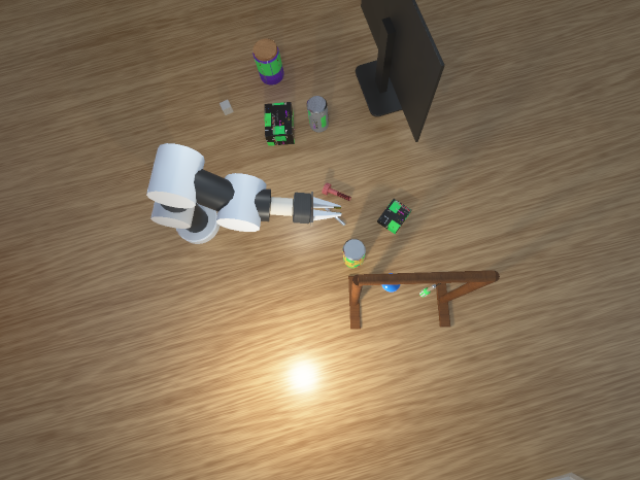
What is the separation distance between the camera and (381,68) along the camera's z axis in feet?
4.115

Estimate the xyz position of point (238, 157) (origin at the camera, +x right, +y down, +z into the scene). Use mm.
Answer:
(-283, -288, 1345)

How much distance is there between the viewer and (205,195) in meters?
0.899

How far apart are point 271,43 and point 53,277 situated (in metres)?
1.059

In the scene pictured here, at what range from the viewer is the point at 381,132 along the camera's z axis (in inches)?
52.49

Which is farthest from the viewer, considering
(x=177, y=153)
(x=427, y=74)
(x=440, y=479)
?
(x=440, y=479)

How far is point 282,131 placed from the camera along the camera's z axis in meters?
1.286

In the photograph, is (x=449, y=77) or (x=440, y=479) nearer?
(x=440, y=479)

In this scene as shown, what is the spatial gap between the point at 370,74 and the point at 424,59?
442 mm

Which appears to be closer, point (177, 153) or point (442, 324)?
point (177, 153)

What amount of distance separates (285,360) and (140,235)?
2.090ft

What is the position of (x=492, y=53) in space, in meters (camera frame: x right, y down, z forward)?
(0.617, -0.671, 1.386)

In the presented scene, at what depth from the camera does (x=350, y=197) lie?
1252 millimetres

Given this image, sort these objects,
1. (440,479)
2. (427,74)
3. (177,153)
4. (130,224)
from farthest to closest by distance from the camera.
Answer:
(130,224) > (440,479) > (427,74) > (177,153)

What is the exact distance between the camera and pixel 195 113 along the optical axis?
140.3cm

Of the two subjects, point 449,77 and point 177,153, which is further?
point 449,77

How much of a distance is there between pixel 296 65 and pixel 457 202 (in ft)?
2.512

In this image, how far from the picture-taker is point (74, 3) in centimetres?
157.7

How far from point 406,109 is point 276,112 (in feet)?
1.405

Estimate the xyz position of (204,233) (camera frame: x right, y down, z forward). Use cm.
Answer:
(-37.1, -2.2, 124.3)

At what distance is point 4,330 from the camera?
4.068ft

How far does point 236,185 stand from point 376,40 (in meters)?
0.772

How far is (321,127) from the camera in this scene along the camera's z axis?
1.315 metres
